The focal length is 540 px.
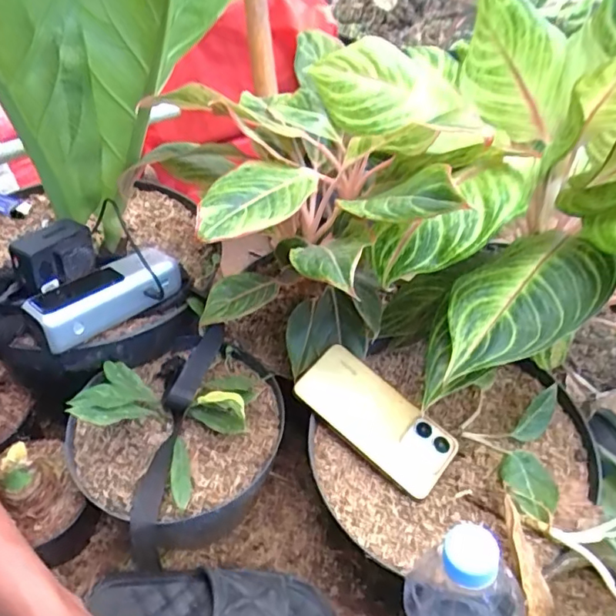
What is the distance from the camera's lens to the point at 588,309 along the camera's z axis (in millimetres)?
422

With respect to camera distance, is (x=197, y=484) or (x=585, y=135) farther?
(x=197, y=484)

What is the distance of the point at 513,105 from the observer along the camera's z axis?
534 millimetres

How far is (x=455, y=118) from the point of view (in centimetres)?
44.6

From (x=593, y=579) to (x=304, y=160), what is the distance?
0.510 meters

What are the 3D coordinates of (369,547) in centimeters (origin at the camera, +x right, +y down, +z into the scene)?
(5.7, 21.9, 49.3)

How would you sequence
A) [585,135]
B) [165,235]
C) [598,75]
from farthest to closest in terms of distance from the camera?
[165,235] > [585,135] > [598,75]

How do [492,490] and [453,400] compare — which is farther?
[453,400]

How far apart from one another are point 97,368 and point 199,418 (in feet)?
0.419

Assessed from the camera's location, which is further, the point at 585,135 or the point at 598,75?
the point at 585,135

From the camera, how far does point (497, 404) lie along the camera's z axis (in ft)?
1.867

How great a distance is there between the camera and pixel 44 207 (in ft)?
2.345

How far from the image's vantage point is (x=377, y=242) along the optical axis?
17.41 inches

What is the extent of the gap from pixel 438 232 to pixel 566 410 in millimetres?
260

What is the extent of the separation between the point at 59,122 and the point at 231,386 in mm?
302

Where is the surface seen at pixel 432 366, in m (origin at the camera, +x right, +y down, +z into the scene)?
(0.109, 0.051, 0.476)

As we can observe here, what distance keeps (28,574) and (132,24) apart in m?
0.453

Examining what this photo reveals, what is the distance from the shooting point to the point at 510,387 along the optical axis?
0.584 meters

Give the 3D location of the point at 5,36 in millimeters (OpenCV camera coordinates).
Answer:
(-247, -222, 442)

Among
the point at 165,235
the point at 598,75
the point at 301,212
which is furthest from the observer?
the point at 165,235

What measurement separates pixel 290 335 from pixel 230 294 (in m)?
0.085

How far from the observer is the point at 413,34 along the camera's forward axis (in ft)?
2.785

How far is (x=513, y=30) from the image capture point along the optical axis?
47.6 cm
